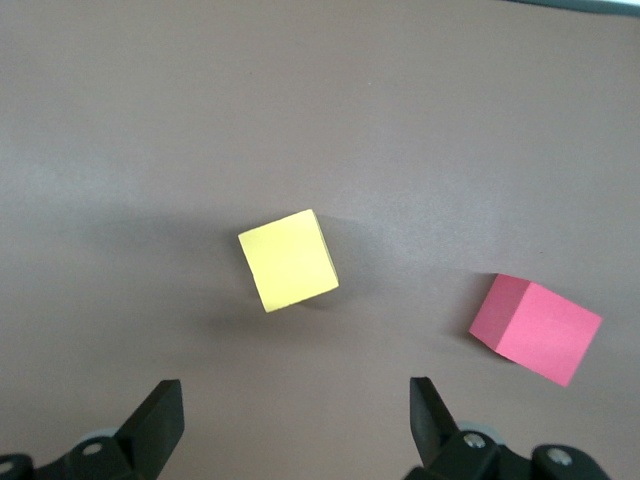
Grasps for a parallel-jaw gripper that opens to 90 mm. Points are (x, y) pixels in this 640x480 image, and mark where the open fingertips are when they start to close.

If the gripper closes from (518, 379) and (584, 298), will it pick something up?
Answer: Yes

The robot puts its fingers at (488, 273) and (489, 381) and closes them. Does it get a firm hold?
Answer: No

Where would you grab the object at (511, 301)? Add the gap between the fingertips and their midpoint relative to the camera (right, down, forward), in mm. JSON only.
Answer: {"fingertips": [[485, 361], [564, 285]], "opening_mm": 90, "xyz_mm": [166, 67, 314]}

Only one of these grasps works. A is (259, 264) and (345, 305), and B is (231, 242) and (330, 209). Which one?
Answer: B

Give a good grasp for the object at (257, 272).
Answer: [[247, 275], [338, 242]]

